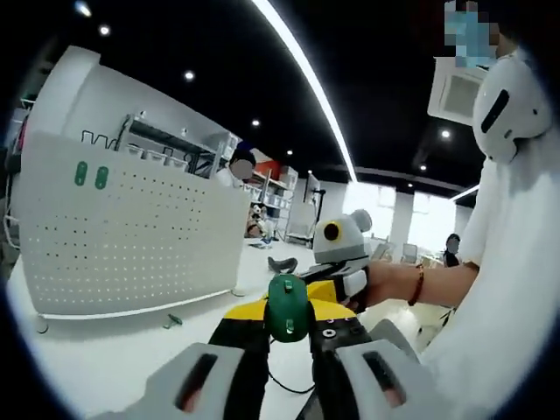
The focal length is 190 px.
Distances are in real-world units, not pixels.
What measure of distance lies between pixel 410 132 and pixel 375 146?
1.044 metres

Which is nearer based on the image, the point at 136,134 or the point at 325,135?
the point at 136,134

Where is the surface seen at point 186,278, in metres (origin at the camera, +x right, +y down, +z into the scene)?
(-0.280, 0.184, 0.454)

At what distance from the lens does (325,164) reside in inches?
214.36

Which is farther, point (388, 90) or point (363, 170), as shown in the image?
point (363, 170)

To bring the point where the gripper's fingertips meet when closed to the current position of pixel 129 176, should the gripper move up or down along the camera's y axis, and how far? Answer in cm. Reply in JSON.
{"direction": "up", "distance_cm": 12.9}

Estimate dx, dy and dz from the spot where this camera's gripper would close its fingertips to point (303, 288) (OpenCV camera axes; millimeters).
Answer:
(14, -5, -17)

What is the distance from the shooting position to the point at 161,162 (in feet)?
6.087

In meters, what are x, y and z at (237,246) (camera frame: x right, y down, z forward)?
(-0.168, 0.114, 0.640)

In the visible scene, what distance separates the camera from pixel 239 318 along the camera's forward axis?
8.1cm

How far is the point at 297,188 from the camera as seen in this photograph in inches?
237.68

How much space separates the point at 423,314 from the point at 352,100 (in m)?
3.575

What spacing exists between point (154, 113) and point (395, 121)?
3936 millimetres

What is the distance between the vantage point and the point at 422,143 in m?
2.773

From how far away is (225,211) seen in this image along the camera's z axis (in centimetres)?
55.7

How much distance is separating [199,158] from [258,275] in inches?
110.58

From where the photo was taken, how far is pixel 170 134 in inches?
75.38

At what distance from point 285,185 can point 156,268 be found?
4.780m

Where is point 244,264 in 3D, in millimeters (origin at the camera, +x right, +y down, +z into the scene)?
(-228, 286, 1009)

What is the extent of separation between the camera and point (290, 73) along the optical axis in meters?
2.066

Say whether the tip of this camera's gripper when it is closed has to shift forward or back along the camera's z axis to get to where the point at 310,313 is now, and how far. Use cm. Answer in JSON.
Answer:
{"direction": "back", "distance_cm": 2.6}

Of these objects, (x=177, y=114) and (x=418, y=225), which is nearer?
(x=177, y=114)

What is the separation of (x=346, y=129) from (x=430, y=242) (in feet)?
13.607

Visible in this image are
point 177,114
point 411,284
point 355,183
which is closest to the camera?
point 411,284

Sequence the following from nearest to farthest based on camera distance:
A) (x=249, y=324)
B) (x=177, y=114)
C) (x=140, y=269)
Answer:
(x=249, y=324) < (x=140, y=269) < (x=177, y=114)

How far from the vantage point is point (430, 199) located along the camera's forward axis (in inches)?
176.85

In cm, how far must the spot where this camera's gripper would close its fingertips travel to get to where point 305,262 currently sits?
130.6
